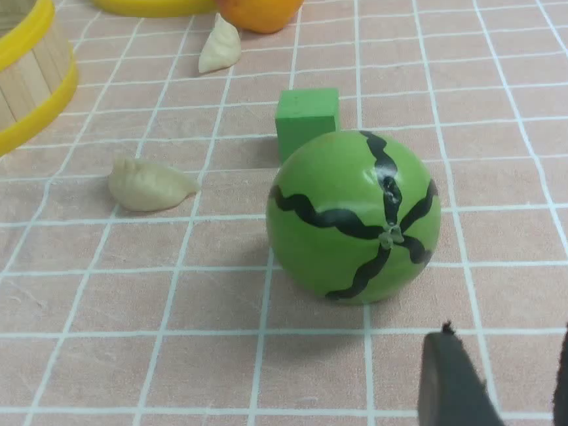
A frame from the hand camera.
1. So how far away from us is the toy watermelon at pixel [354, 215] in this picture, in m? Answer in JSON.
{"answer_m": 0.23}
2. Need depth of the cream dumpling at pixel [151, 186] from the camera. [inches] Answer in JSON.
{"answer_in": 13}
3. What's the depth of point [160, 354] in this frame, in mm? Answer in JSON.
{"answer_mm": 273}
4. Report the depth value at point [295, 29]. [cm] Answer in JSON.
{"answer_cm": 51}
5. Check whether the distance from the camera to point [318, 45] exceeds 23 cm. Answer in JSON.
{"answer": true}
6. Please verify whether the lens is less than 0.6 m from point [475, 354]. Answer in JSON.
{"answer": true}
